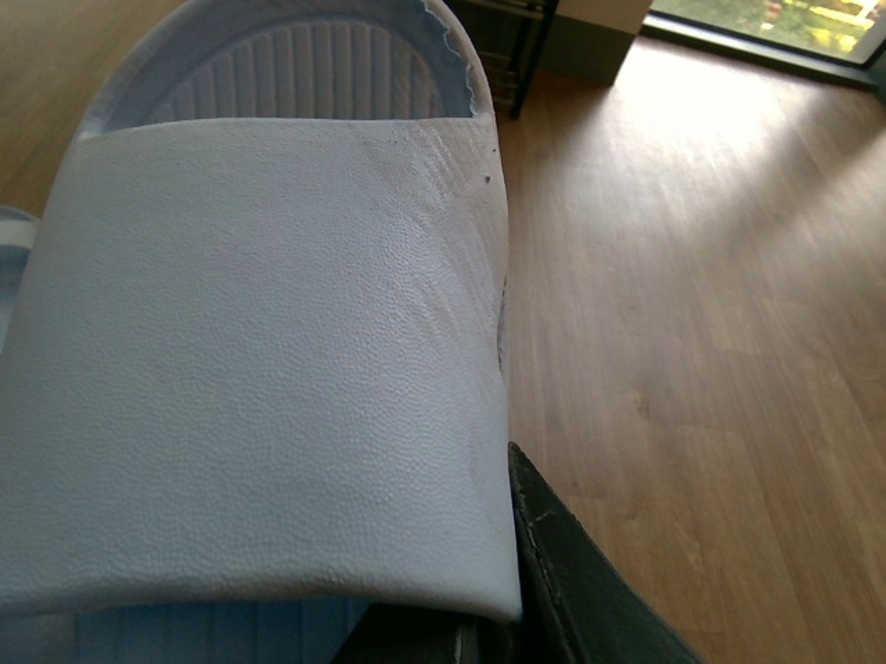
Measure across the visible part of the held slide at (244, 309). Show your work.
Actual size ≈ 6.9 cm
Endpoints: (13, 309), (503, 309)
Apparent size = 503 − 13 = 490 px
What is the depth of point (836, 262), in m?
1.045
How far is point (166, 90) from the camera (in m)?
0.101
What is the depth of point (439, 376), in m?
0.069
